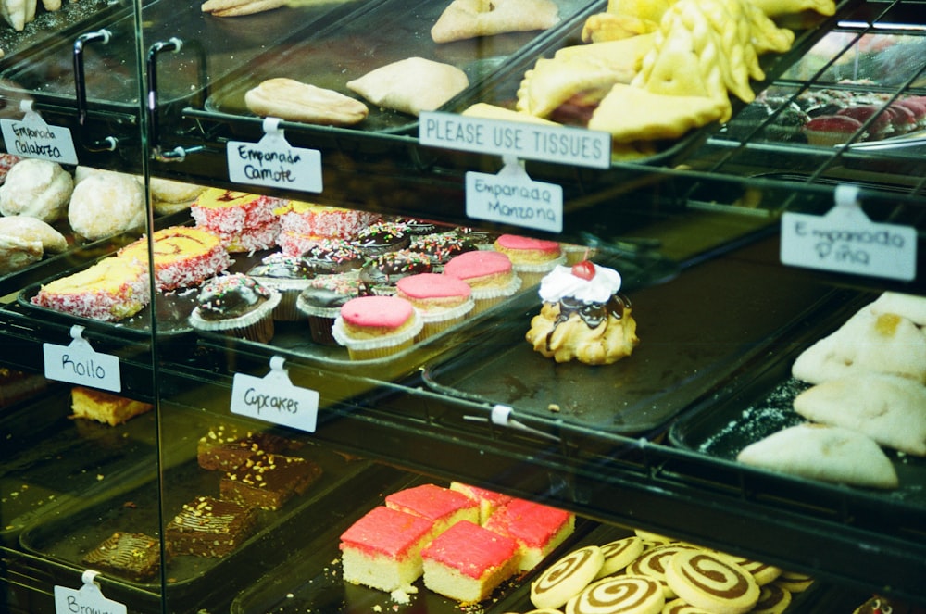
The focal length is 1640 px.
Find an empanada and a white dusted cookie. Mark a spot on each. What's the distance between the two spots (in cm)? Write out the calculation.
Empanada: at (652, 114), depth: about 129.6 cm
White dusted cookie: at (823, 456), depth: about 130.8 cm
Difference across the image: about 30.4 cm
Depth difference = 130.8 - 129.6 = 1.2 cm
Total distance = sqrt(difference across the image^2 + depth difference^2) = sqrt(30.4^2 + 1.2^2) = 30.4 cm
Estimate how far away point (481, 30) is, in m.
1.55
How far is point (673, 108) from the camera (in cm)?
129.8
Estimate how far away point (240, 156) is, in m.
1.47
